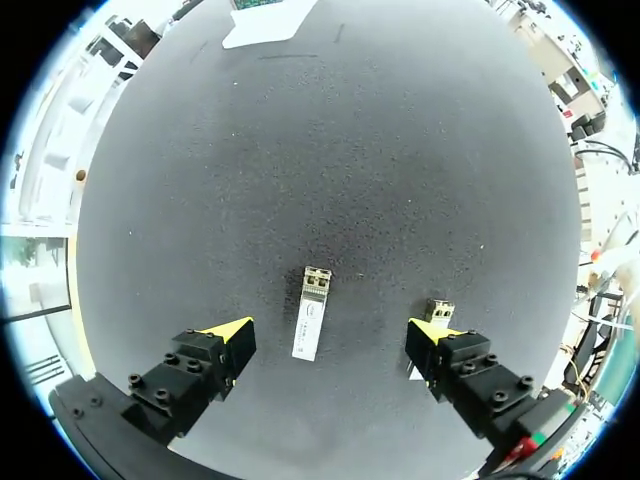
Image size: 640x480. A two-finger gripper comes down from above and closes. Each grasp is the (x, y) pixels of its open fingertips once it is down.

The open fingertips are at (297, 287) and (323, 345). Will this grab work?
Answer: No

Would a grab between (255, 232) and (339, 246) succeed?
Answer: No

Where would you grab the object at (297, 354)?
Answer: [[281, 310], [341, 322]]

